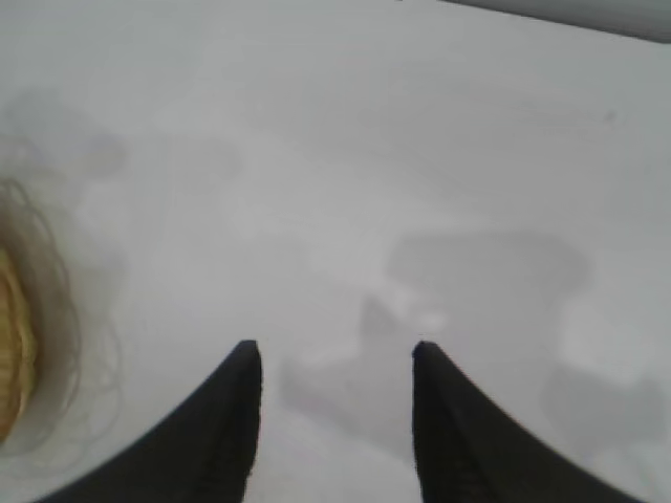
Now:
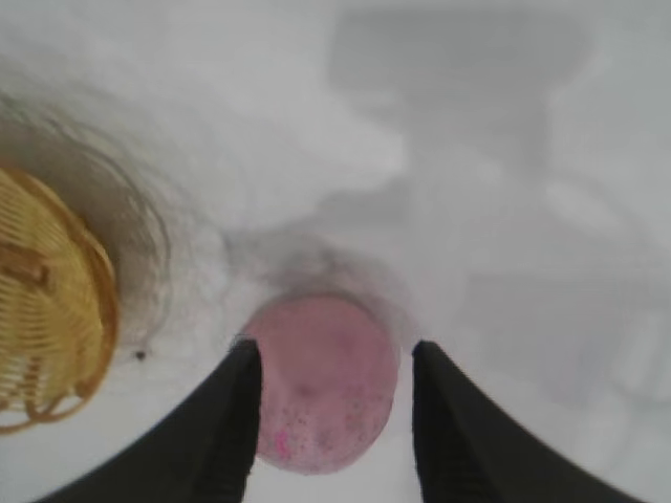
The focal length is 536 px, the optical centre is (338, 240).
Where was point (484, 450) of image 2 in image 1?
on the gripper
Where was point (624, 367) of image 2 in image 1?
out of view
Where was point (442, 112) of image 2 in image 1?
hidden
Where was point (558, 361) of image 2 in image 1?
out of view
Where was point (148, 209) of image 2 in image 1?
hidden
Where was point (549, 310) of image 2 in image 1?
out of view
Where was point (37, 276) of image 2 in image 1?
out of view
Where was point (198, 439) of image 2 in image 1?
on the gripper
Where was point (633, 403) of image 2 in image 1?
out of view
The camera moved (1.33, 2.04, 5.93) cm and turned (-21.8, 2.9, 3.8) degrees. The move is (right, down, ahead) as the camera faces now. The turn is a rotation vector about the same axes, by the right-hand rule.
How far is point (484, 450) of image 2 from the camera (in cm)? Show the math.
In image 1: it moves with the camera, so can't triangulate
Depth ≈ 7.9 cm
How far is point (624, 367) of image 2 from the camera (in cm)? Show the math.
In image 1: out of view, so can't triangulate
Depth ≈ 18.9 cm
